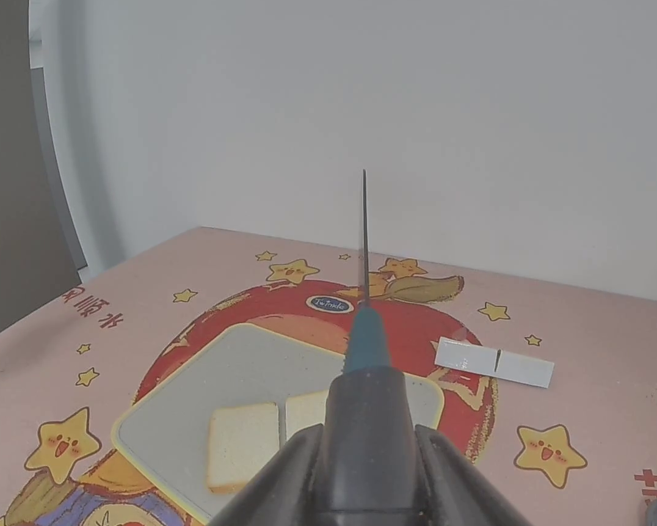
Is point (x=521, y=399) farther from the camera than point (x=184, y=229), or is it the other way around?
point (x=184, y=229)

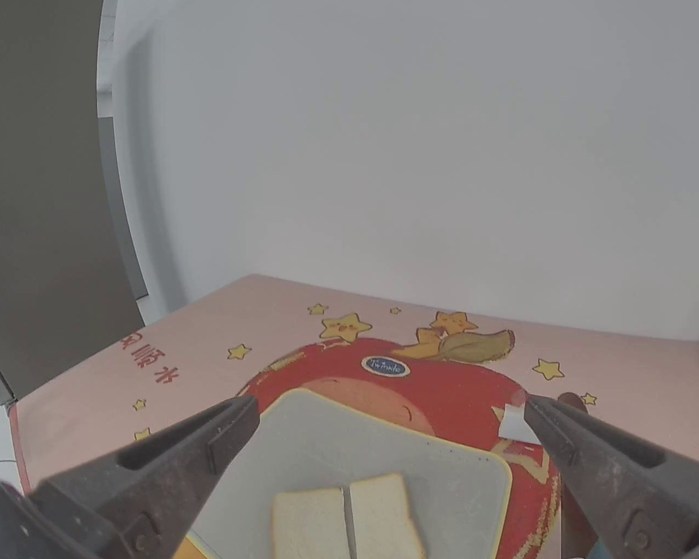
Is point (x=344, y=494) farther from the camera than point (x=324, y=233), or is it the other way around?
point (x=324, y=233)

